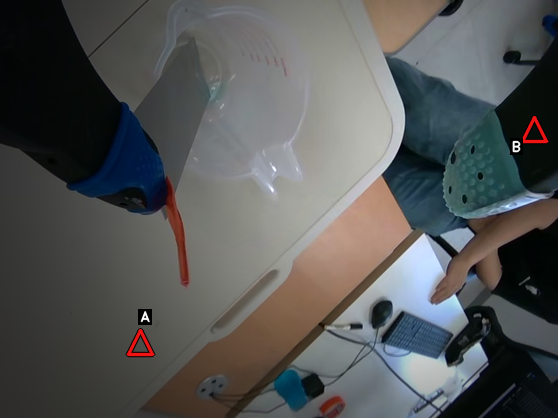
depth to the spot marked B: 0.078 m
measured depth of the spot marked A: 0.343 m
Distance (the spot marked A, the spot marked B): 0.363 m
